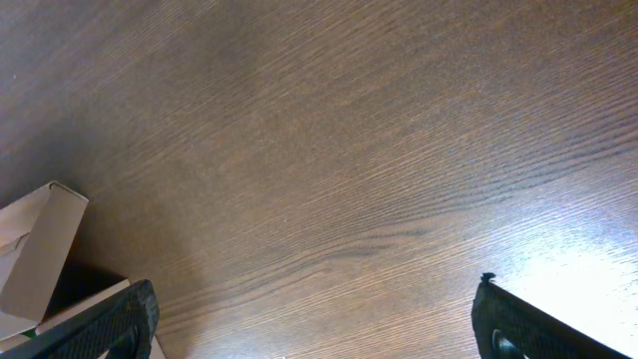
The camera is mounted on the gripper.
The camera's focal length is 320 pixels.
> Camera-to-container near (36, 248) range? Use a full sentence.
From the lens, the container near (36, 248) is about 293 millimeters away.
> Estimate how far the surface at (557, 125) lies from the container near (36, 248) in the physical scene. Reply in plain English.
Straight-line distance, the container near (36, 248) to the surface at (557, 125): 463 millimeters.
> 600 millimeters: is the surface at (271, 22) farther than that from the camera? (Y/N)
N
